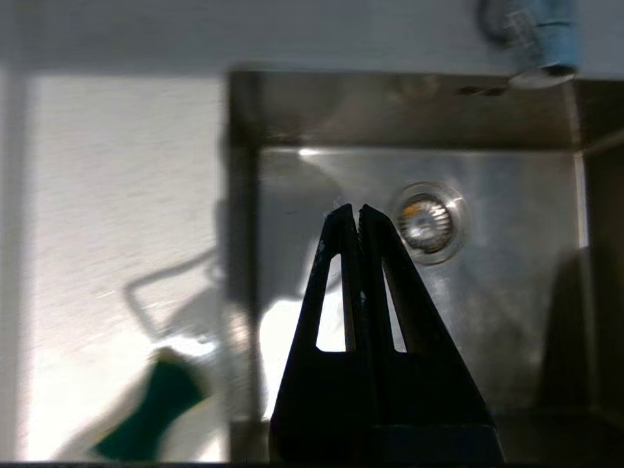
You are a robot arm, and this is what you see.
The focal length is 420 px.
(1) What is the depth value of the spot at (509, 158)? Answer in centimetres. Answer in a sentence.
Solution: From where the picture was taken, the spot at (509, 158) is about 63.7 cm away.
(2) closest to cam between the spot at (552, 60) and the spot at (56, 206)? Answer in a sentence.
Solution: In the comparison between the spot at (552, 60) and the spot at (56, 206), the closer to the camera is the spot at (552, 60).
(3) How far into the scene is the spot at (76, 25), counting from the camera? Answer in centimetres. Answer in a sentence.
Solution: The spot at (76, 25) appears at a camera distance of 36.6 cm.
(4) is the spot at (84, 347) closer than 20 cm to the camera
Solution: no
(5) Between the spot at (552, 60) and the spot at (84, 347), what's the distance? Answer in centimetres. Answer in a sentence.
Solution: From the spot at (552, 60) to the spot at (84, 347) it is 43.0 cm.
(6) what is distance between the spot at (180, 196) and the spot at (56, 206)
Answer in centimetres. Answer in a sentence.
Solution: The distance of the spot at (180, 196) from the spot at (56, 206) is about 10.0 cm.
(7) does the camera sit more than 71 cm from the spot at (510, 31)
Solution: no
